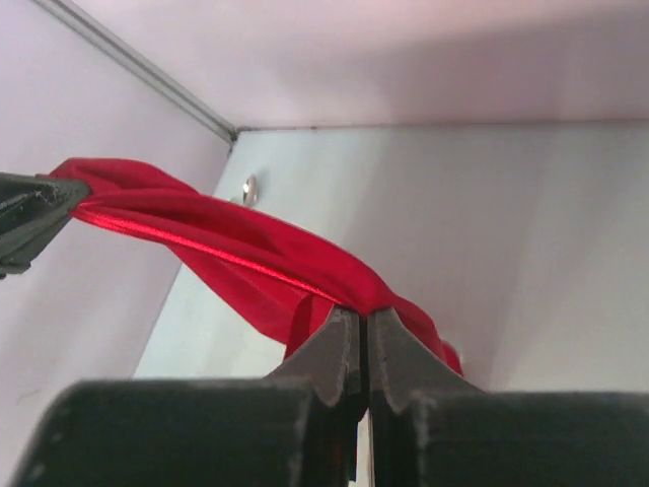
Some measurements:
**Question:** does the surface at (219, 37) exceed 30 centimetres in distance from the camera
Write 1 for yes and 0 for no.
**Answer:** 1

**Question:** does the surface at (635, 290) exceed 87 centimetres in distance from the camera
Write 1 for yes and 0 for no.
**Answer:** 0

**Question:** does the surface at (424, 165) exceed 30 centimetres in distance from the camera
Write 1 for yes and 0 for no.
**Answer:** 1

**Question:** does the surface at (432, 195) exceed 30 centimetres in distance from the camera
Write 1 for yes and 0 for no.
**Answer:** 1

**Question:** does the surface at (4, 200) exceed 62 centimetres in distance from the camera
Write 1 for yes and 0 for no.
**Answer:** 0

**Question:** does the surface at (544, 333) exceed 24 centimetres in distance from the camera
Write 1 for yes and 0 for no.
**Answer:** 1

